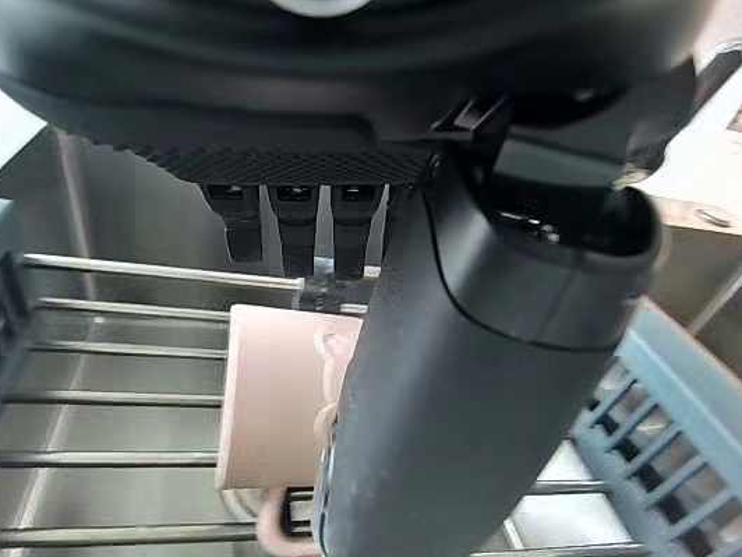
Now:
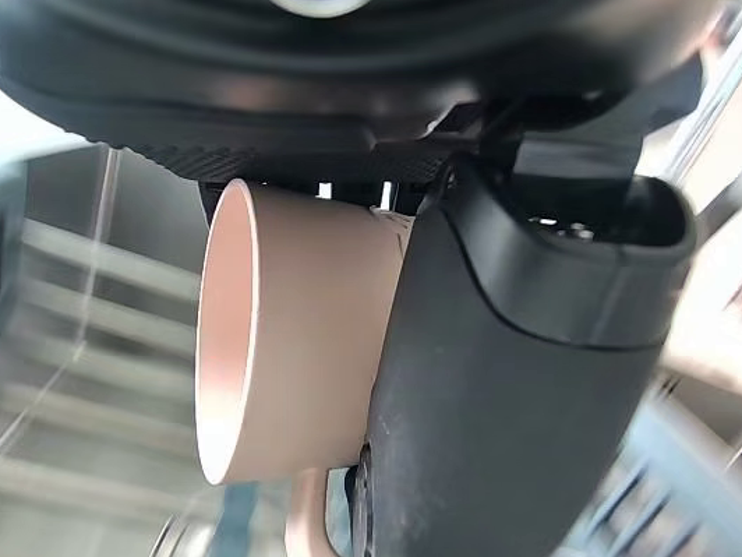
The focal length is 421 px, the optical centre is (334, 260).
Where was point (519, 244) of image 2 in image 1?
moved
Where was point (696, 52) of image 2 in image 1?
on the gripper
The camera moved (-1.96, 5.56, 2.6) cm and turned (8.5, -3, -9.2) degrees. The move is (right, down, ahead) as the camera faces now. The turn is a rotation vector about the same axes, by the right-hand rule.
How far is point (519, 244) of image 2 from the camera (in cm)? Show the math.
Match in image 1: it moved, so can't triangulate
Depth by eye ≈ 5.5 cm
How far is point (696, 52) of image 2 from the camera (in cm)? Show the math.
Match in image 1: it moves with the camera, so can't triangulate
Depth by eye ≈ 4.8 cm
